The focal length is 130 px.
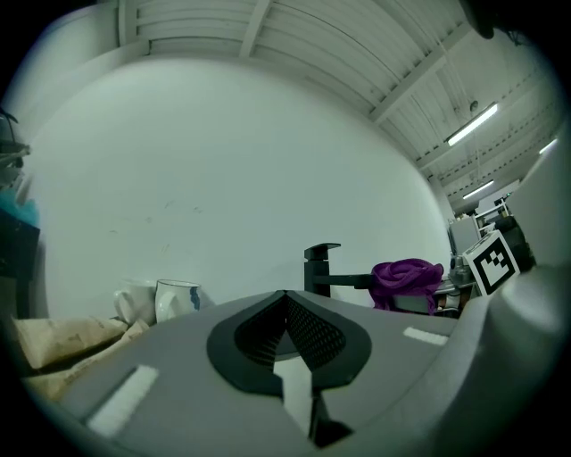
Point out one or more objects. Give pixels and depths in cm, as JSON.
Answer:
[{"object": "faucet", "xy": [321, 269], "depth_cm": 26.3}]

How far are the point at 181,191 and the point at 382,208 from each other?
79.6 centimetres

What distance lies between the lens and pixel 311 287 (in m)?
0.254

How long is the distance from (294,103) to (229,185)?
2.507 ft

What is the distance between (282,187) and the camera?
0.382 metres

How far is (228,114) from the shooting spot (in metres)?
0.410

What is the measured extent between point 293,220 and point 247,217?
0.401ft

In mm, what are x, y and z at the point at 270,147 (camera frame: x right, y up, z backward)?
(-52, 275, -424)

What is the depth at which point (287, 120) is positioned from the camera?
0.537m

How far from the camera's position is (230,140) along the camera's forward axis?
1.215ft

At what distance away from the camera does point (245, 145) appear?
15.17 inches

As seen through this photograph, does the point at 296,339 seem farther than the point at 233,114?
No

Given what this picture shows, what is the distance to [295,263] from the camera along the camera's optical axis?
32.1 centimetres

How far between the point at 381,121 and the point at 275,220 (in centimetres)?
229.1

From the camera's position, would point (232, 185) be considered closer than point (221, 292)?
No

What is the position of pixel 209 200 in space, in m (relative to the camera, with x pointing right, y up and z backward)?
(-0.180, 0.063, -0.289)

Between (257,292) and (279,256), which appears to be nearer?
(257,292)

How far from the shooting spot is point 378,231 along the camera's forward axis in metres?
0.505
